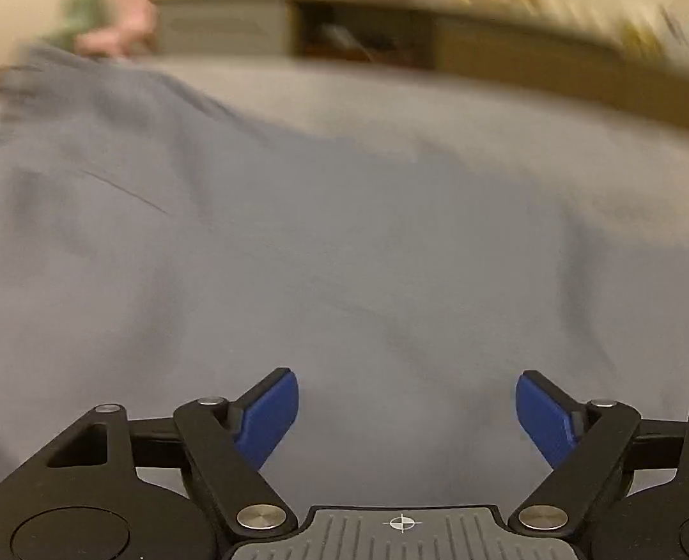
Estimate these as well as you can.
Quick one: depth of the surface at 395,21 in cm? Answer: 153cm
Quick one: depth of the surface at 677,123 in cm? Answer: 118cm
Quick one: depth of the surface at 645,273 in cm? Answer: 27cm
